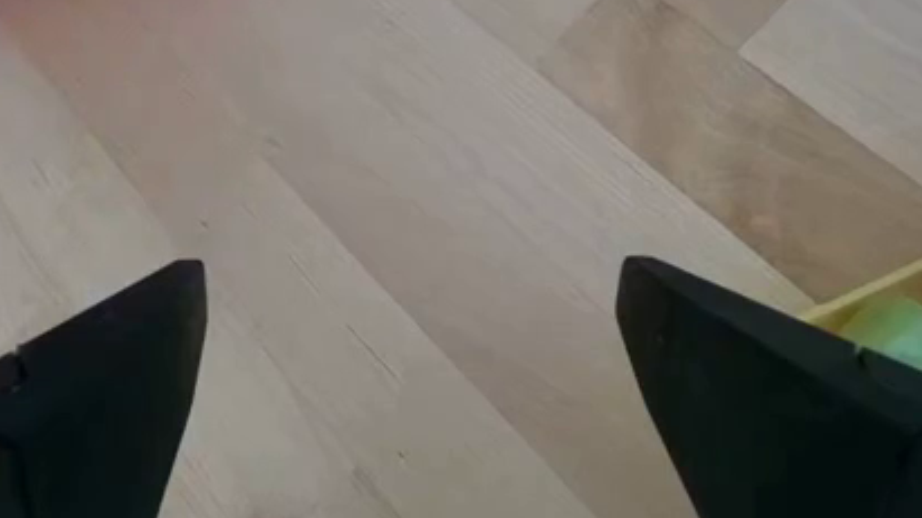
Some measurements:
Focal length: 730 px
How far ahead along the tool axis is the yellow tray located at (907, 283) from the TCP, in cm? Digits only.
9.0
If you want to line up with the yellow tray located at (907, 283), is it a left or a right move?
right
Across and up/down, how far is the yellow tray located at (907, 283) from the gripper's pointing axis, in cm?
right: 15.0, then down: 4.9
